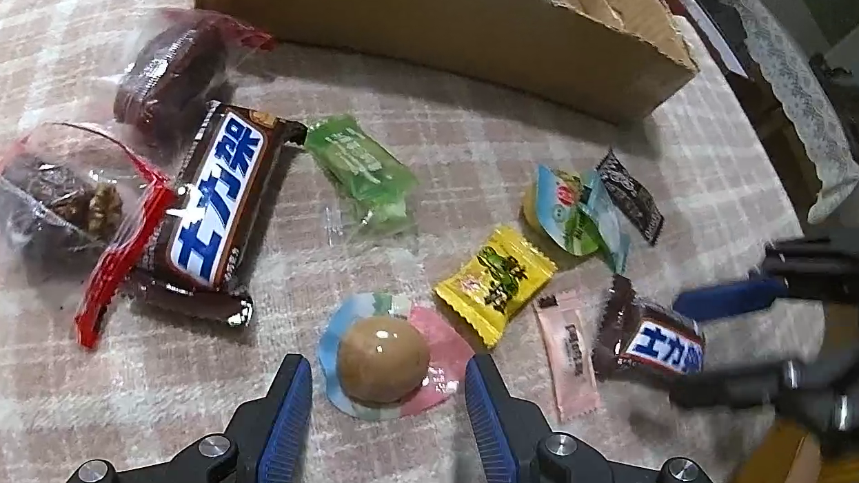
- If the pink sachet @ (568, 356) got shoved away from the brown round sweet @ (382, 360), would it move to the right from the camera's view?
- Yes.
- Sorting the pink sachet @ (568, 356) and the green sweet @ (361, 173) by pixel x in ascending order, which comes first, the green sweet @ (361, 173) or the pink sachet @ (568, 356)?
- The green sweet.
